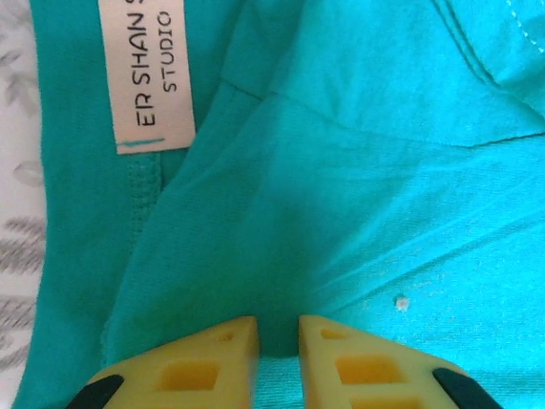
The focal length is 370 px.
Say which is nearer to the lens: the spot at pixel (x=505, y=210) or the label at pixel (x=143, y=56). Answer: The label at pixel (x=143, y=56)
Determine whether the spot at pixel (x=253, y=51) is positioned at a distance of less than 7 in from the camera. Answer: Yep
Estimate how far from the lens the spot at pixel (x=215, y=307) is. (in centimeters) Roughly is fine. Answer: Approximately 9 cm
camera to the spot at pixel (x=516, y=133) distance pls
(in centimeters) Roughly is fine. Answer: Approximately 10 cm
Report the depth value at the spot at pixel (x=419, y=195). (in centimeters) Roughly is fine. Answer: Approximately 9 cm
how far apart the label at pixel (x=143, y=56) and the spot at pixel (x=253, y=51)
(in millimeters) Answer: Approximately 23 mm
